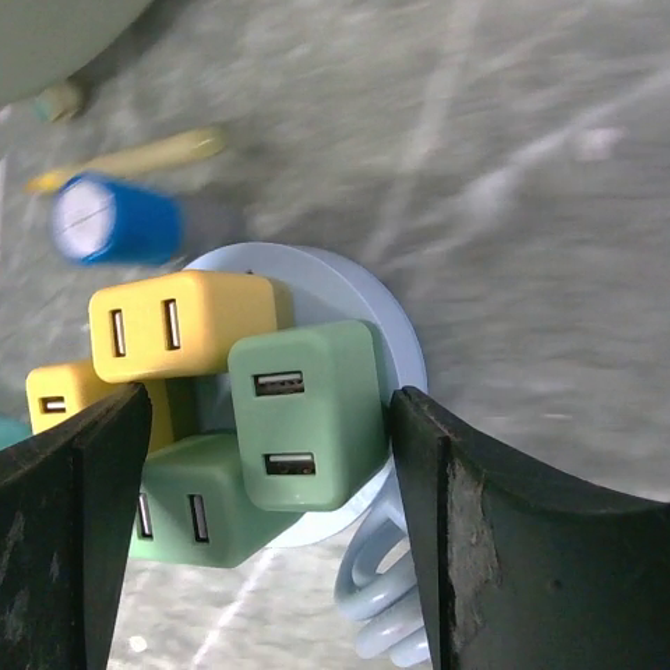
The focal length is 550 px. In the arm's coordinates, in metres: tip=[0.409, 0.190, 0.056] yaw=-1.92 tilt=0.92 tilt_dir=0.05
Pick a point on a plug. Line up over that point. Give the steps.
Plug: pixel (304, 387)
Spot straight below the gripper: (281, 393)
Offset right in the picture ~ 0.020 m
Offset up in the picture ~ 0.007 m
Picture right, in the arm's axes = (cos(yaw), sin(yaw)) = (cos(-1.92), sin(-1.92)) = (-0.342, -0.940)
Picture up, in the arm's axes = (-sin(yaw), cos(yaw)) = (0.940, -0.342)
Move = offset right * picture right + offset up * picture up = 0.020 * (-0.342, -0.940) + 0.007 * (0.940, -0.342) = (0.000, -0.021) m
New position = tip + move = (0.409, 0.190) + (0.000, -0.021) = (0.409, 0.169) m
Length of the move = sqrt(0.000**2 + (-0.021)**2) = 0.021 m
Lined up before the move (within 0.02 m)? 0.021 >= 0.02, so no
